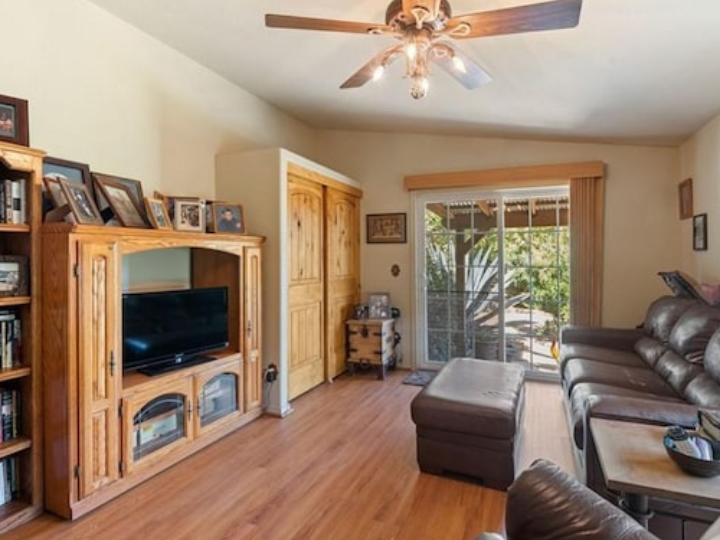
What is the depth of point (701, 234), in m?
3.44
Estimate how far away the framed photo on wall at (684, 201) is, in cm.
370.5
